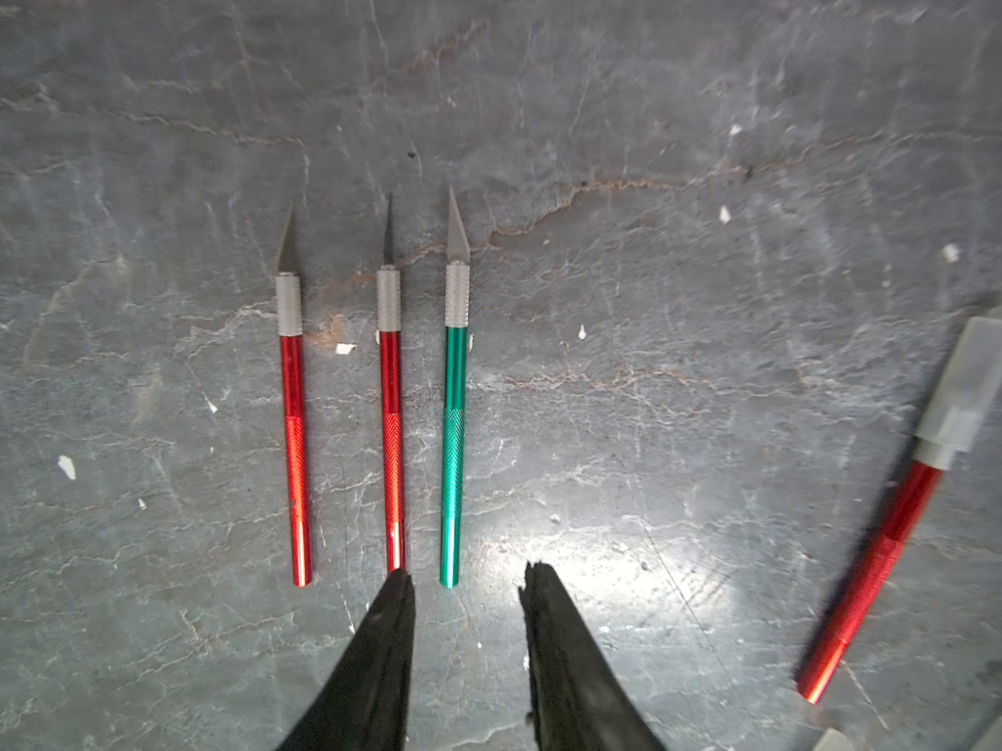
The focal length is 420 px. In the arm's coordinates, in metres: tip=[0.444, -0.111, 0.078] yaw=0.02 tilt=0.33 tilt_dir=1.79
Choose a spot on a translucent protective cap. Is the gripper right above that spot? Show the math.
Translucent protective cap: at (940, 429)
Where the gripper would land: (482, 476)
Offset right in the image: about 0.148 m
Offset up in the image: about 0.022 m
Image right, in the arm's axes = (cos(yaw), sin(yaw)) = (cos(0.02), sin(0.02)) = (1.000, 0.020)
Image up, in the arm's axes = (-sin(yaw), cos(yaw)) = (-0.020, 1.000)
Move = offset right * image right + offset up * image up = 0.148 * (1.000, 0.020) + 0.022 * (-0.020, 1.000) = (0.148, 0.025) m
Target = tip + move = (0.444, -0.111) + (0.148, 0.025) = (0.592, -0.086) m
Length of the move = sqrt(0.148^2 + 0.025^2) = 0.150 m
Lined up (within 0.02 m)? 0.150 >= 0.02, so no
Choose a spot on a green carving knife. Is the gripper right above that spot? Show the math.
Green carving knife: at (456, 236)
Where the gripper would land: (482, 476)
Offset right in the image: about -0.009 m
Offset up in the image: about 0.082 m
Image right, in the arm's axes = (cos(yaw), sin(yaw)) = (cos(0.02), sin(0.02)) = (1.000, 0.020)
Image up, in the arm's axes = (-sin(yaw), cos(yaw)) = (-0.020, 1.000)
Move = offset right * image right + offset up * image up = -0.009 * (1.000, 0.020) + 0.082 * (-0.020, 1.000) = (-0.011, 0.082) m
Target = tip + move = (0.444, -0.111) + (-0.011, 0.082) = (0.433, -0.029) m
Length of the move = sqrt((-0.011)^2 + 0.082^2) = 0.083 m
Lined up (within 0.02 m)? 0.083 >= 0.02, so no
